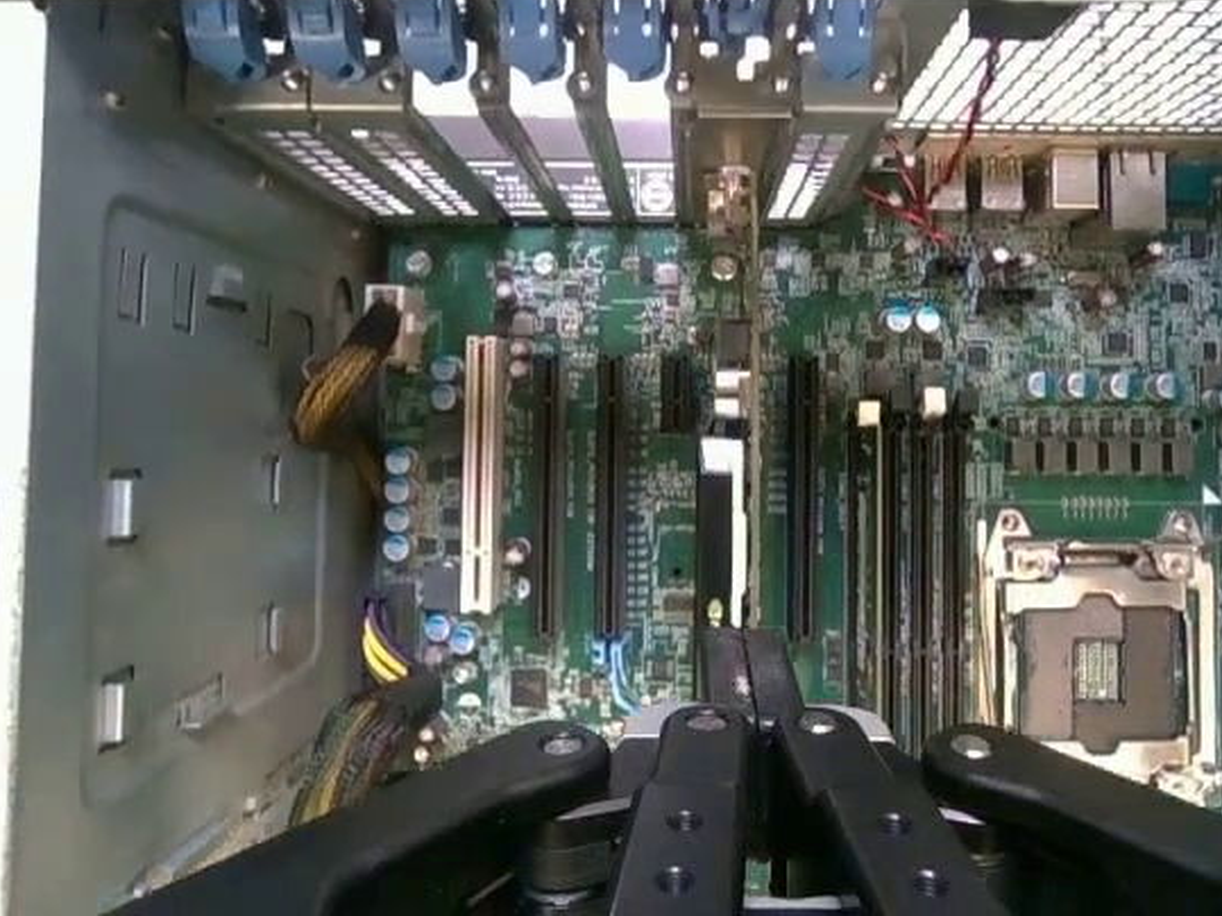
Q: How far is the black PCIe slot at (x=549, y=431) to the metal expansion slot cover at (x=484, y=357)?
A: 3.1 centimetres.
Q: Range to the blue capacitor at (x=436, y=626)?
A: 28.0 centimetres.
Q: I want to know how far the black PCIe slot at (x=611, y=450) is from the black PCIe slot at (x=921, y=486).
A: 10.0 centimetres.
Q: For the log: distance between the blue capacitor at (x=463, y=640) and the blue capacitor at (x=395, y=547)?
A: 3.6 centimetres.
